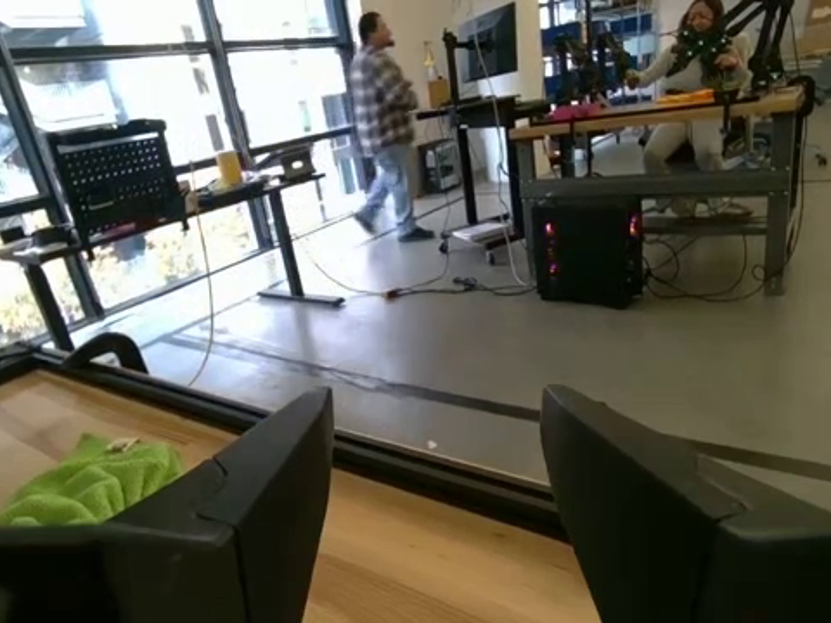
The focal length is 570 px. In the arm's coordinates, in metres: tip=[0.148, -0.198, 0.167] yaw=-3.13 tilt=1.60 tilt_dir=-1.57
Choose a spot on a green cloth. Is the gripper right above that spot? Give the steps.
Green cloth: at (101, 478)
Going straight down, the gripper lands: below the image
Gap right in the image ≈ -0.235 m
Gap up in the image ≈ 0.235 m
Image right, in the arm's axes = (cos(yaw), sin(yaw)) = (cos(-3.13), sin(-3.13)) = (-1.000, -0.012)
Image up, in the arm's axes = (-sin(yaw), cos(yaw)) = (0.012, -1.000)
Move = gap right * image right + gap up * image up = -0.235 * (-1.000, -0.012) + 0.235 * (0.012, -1.000) = (0.238, -0.232) m
Goal = tip + move = (0.148, -0.198) + (0.238, -0.232) = (0.386, -0.430) m
Length of the move = sqrt(0.238^2 + (-0.232)^2) = 0.332 m
Lined up (within 0.02 m)? 0.332 >= 0.02, so no
